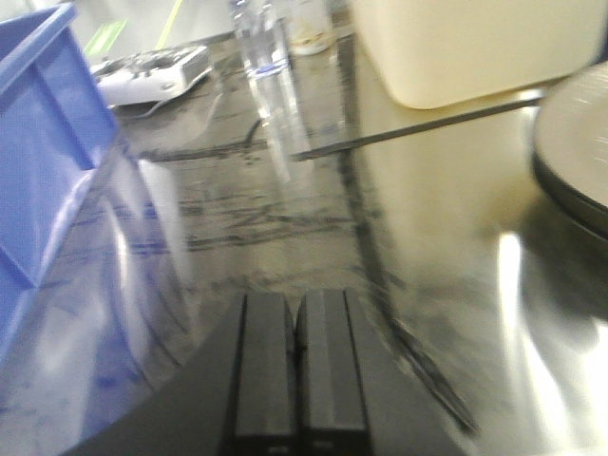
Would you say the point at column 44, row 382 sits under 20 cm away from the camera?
no

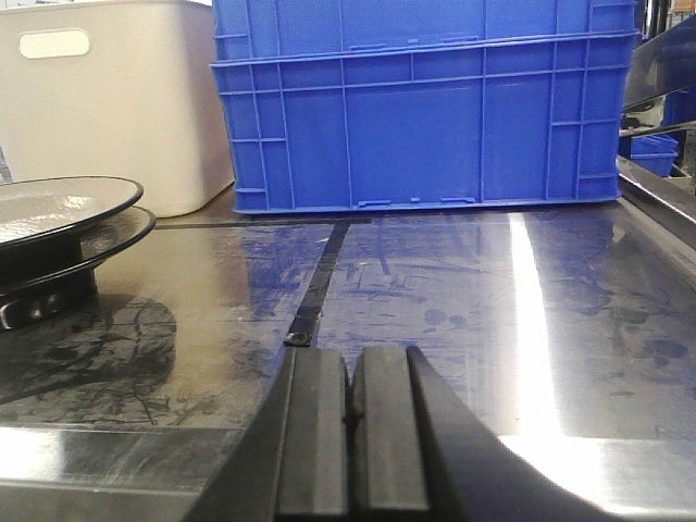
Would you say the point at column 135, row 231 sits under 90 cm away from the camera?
yes

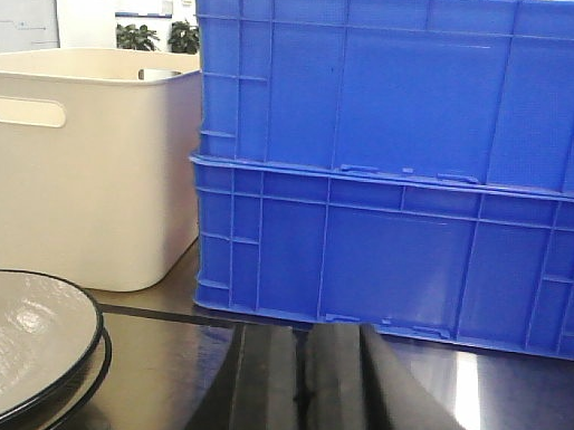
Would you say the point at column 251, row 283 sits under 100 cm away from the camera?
yes

